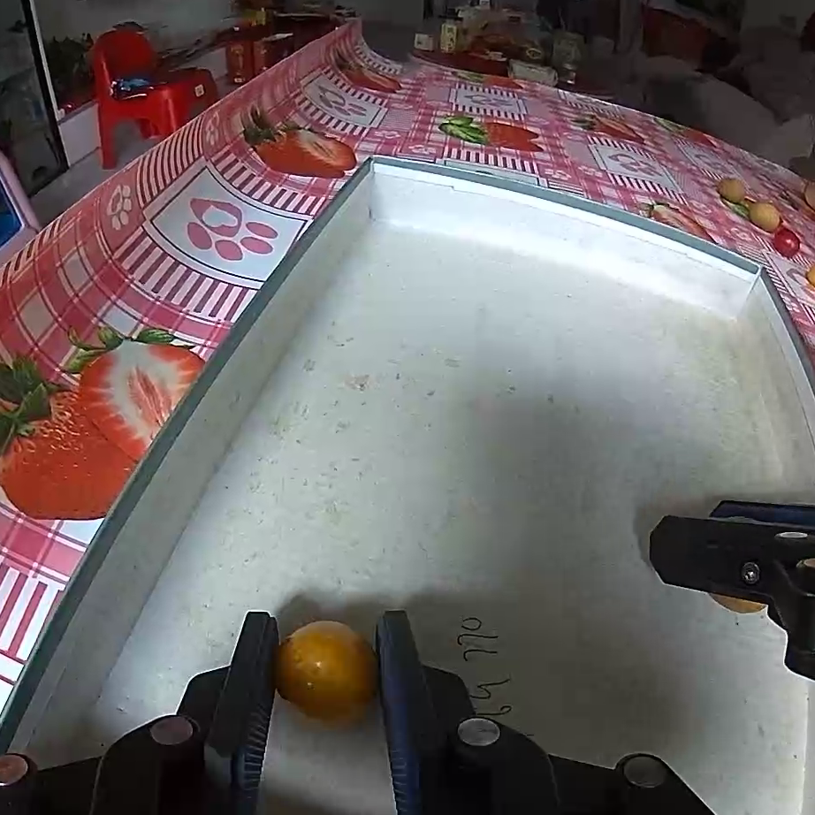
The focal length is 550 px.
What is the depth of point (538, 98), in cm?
44.8
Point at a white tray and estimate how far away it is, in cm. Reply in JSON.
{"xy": [452, 420], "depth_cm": 17.0}
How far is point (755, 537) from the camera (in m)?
0.096
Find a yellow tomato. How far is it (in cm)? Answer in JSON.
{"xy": [323, 663], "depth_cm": 10.4}
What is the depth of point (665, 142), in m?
0.403
